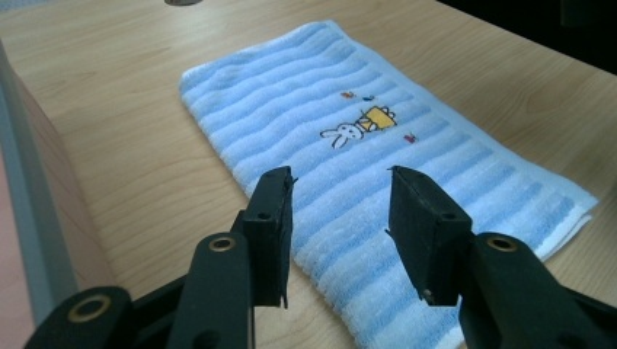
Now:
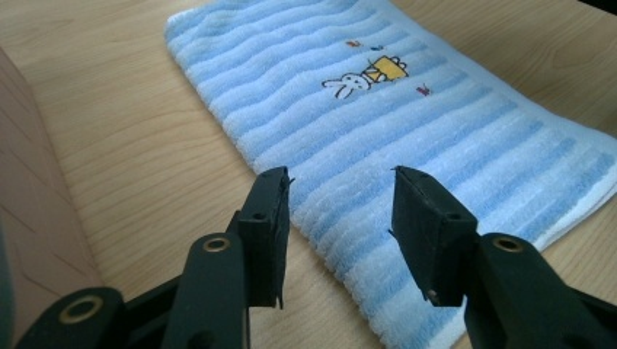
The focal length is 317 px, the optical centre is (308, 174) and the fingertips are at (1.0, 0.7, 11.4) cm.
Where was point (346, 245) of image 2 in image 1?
[343, 283]
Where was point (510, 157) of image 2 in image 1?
[485, 201]
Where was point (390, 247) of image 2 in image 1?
[381, 285]
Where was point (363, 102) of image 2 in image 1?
[356, 151]
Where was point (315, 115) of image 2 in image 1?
[314, 164]
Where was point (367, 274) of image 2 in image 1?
[361, 309]
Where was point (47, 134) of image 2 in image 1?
[76, 180]
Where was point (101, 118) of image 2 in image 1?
[123, 165]
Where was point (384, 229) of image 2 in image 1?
[376, 266]
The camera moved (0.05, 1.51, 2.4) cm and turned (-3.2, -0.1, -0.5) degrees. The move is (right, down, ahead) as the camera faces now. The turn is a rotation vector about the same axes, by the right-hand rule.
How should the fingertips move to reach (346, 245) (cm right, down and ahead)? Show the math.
Same point in image 1: (343, 283)
Lens distortion: small
Without the rotation = (343, 283) rotated by (3.2, 0.1, 0.5) degrees = (342, 264)
Disparity in y = 264 - 245 = 19 px
Pixels from centre = 264 - 174 = 90 px
Depth = (focal length * move down - pixels from centre * move ahead) / disparity = (317 * 1.51 - 90 * 2.4) / 19 = (478.67 - 216) / 19 = 262.67 / 19 = 13.8 cm
Right of the camera = (x - centre x) * depth / focal length = (346 - 308) * 13.8 / 317 = 1.7 cm
Down from the camera = (y - centre y) * depth / focal length = (245 - 174) * 13.8 / 317 = 3.1 cm
Offset = (right, down, depth) - fingertips = (1.7, 3.1, 13.8) - (1.0, 0.7, 11.4) = (0.7, 2.4, 2.4) cm
Between the fingers? no
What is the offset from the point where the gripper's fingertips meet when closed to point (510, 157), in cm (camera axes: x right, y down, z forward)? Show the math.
Same point in image 1: (485, 201)
Lens distortion: small
Without the rotation = (485, 201) rotated by (3.2, 0.1, 0.5) degrees = (485, 185)
Disparity in y = 185 - 157 = 28 px
Pixels from centre = 185 - 174 = 11 px
Depth = (focal length * move down - pixels from centre * move ahead) / disparity = (317 * 1.51 - 11 * 2.4) / 28 = (478.67 - 26.4) / 28 = 452.27 / 28 = 16.2 cm
Right of the camera = (x - centre x) * depth / focal length = (510 - 308) * 16.2 / 317 = 10.3 cm
Down from the camera = (y - centre y) * depth / focal length = (157 - 174) * 16.2 / 317 = -0.9 cm
Offset = (right, down, depth) - fingertips = (10.3, -0.9, 16.2) - (1.0, 0.7, 11.4) = (9.3, -1.6, 4.8) cm
Between the fingers? no
